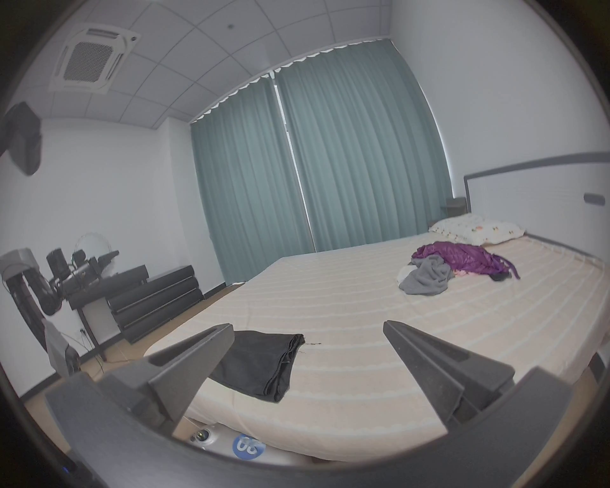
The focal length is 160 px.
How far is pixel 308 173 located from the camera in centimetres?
179.4

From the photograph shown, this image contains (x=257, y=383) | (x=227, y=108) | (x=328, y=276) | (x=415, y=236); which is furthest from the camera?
(x=227, y=108)

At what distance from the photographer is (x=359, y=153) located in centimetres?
158.5

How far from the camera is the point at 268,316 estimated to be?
65.3 cm

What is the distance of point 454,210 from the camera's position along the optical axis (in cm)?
128.7

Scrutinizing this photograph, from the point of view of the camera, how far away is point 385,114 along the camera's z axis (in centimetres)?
139.0

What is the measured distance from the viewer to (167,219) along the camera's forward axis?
2.043 metres

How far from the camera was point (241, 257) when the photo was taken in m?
2.349

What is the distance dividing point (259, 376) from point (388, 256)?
0.991m

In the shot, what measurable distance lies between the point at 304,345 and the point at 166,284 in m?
2.154

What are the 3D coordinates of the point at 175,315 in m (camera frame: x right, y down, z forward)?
(-1.649, 0.898, 1.666)

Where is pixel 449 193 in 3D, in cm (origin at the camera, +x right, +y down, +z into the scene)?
(159.6, -56.5, 141.1)

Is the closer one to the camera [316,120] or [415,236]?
[415,236]

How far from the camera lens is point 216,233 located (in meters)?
2.389

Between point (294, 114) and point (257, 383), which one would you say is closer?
point (257, 383)

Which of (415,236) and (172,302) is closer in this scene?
(415,236)

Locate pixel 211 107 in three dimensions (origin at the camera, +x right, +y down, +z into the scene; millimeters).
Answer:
(-1504, -2193, 1937)

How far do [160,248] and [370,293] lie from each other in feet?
8.928

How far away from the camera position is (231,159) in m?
2.040

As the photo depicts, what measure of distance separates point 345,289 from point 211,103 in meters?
3.149

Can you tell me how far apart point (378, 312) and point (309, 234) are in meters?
1.502

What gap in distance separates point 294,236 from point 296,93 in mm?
1806

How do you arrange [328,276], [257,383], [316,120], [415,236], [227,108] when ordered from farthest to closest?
[227,108] > [316,120] > [415,236] > [328,276] > [257,383]
